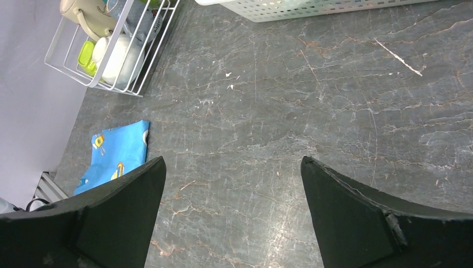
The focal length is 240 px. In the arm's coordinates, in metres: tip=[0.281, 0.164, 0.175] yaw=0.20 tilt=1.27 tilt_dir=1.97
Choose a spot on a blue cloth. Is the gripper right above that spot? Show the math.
Blue cloth: at (119, 144)
Going straight down, the gripper lands at: (310, 186)
Error right in the image ≈ -0.380 m
Error up in the image ≈ 0.105 m
Image right, in the arm's axes = (cos(yaw), sin(yaw)) = (cos(0.20), sin(0.20)) = (0.980, 0.199)
Image up, in the arm's axes = (-sin(yaw), cos(yaw)) = (-0.199, 0.980)
Move = error right × image right + error up × image up = -0.380 × (0.980, 0.199) + 0.105 × (-0.199, 0.980) = (-0.393, 0.027) m
Goal = tip + move = (0.281, 0.164) + (-0.393, 0.027) = (-0.112, 0.191) m
Length of the move = √((-0.393)² + 0.027²) = 0.394 m
Lined up (within 0.02 m)? 0.394 ≥ 0.02, so no
